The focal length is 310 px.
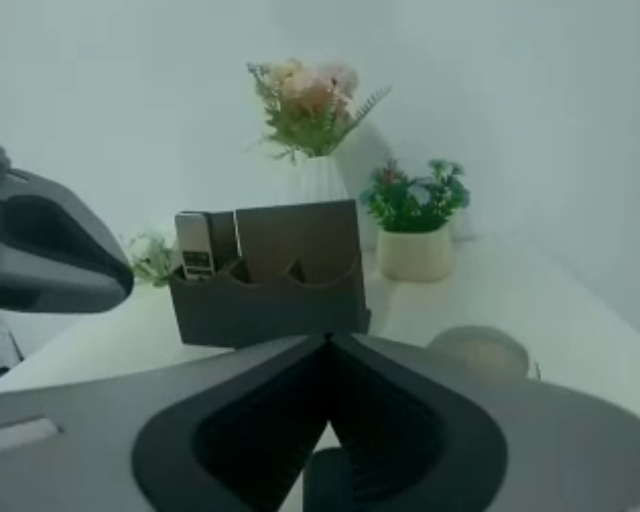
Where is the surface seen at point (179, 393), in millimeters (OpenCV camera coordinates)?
(-34, 34, 72)

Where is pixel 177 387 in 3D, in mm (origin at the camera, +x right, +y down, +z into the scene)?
(-36, 34, 75)

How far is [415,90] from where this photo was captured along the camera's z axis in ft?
1.56

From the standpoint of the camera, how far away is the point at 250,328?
0.37 meters

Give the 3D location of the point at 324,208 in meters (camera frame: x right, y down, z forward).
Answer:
(0.004, -0.055, 0.353)

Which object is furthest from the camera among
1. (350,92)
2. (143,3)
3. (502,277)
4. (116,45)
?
(116,45)

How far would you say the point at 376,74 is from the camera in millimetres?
475

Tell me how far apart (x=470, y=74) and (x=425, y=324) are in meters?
0.43

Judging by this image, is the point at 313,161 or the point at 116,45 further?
the point at 116,45

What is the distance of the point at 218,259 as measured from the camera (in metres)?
0.38

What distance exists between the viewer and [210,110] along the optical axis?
0.55 metres

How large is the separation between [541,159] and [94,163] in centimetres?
99.9

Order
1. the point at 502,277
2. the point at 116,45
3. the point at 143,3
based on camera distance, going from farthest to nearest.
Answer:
the point at 116,45 > the point at 143,3 > the point at 502,277

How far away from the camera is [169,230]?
0.67m

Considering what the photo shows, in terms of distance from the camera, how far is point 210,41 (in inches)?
19.30

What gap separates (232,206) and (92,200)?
405 millimetres

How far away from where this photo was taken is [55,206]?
16.9 centimetres

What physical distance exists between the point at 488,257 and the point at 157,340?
0.54 m

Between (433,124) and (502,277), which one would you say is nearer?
(502,277)

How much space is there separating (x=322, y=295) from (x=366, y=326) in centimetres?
8.0

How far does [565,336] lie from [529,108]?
41.6 centimetres

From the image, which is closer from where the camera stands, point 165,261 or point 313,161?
point 313,161

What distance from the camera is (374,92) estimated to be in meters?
0.49
